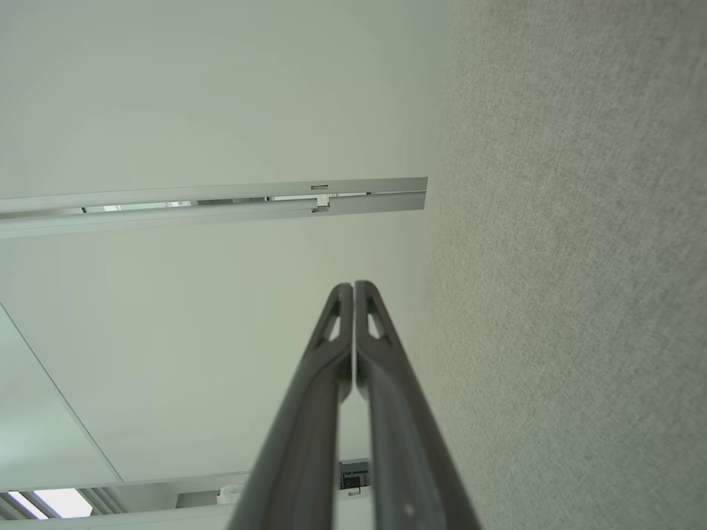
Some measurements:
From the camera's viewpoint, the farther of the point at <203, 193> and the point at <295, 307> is the point at <295, 307>.
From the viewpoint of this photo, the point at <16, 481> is nine hundred forty millimetres away.
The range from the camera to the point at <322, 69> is five hundred six millimetres.
